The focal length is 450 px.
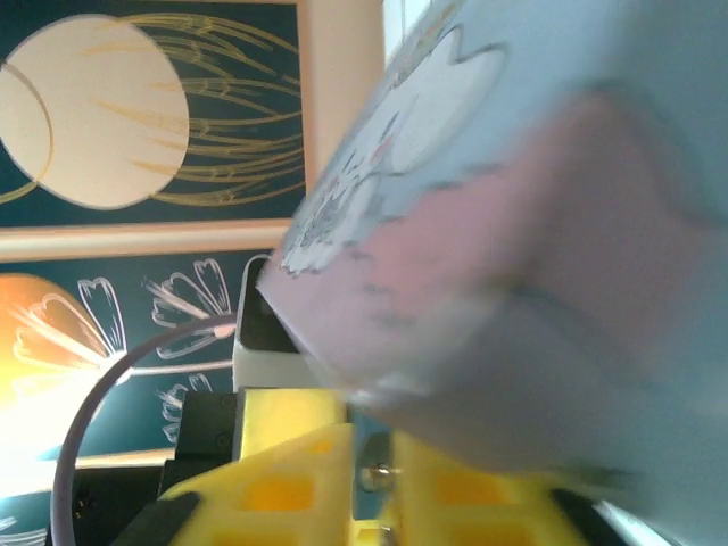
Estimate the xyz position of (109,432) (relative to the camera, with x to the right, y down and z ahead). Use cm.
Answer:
(-38.8, 23.7, 68.1)

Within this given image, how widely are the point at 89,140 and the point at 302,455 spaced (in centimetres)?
70.0

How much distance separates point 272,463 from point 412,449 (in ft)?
0.077

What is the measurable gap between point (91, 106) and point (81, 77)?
3.8 centimetres

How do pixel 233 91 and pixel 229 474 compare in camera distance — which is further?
pixel 233 91

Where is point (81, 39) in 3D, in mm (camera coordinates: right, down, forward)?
(-384, -324, 605)

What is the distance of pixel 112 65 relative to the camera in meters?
0.615

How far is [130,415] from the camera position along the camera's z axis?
0.681m

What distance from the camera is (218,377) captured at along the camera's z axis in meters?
0.692

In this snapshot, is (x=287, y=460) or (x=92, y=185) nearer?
(x=287, y=460)

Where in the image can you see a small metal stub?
(381, 471)

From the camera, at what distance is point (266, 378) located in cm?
19.6

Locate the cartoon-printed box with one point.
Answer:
(512, 228)

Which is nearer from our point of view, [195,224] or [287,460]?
[287,460]

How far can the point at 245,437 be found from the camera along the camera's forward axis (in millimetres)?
120

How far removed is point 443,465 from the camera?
7.1cm

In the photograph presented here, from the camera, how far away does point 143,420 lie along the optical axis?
0.685 metres

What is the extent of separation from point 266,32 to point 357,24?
0.132 m

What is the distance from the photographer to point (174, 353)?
0.678 m
